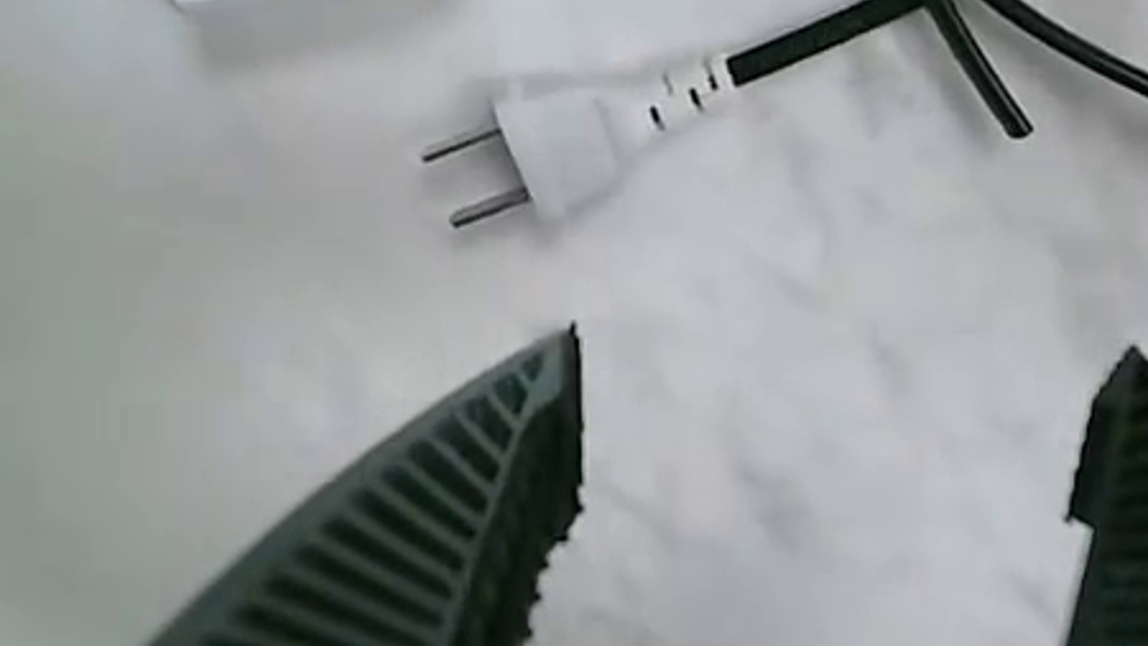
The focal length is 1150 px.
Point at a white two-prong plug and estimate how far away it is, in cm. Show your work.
Location: (575, 136)
Opposite edges: (556, 85), (613, 188)
Size in the image = sqrt((613 - 556)**2 + (188 - 85)**2) = 118 px
Actual size ~ 2.0 cm
Distance from the camera = focal length * actual size / size in the image = 1150 * 2.0 / 118 = 19.5 cm
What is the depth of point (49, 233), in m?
0.217
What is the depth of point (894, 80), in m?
0.194
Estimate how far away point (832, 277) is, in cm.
20.5
